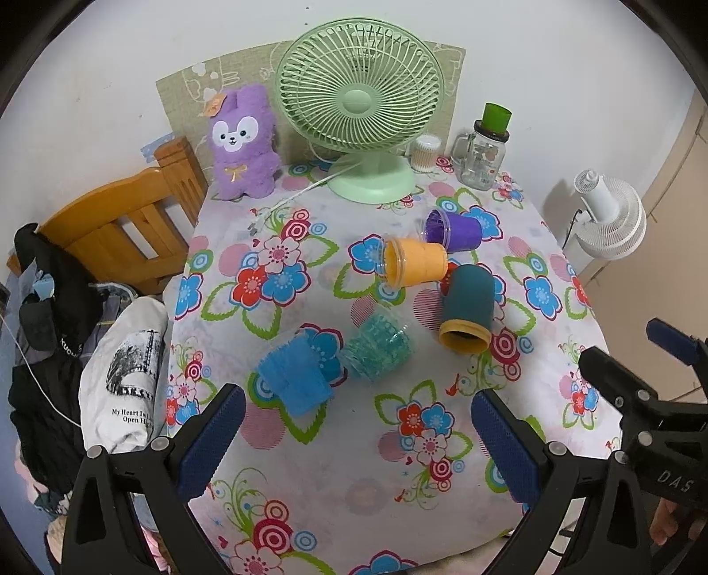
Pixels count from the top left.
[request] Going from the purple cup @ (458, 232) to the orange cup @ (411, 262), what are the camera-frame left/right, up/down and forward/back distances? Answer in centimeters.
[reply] 8.0 cm to the left, 5.4 cm down, 3.9 cm back
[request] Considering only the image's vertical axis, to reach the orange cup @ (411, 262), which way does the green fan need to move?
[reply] Down
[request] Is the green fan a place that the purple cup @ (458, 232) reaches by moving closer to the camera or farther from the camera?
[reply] Closer
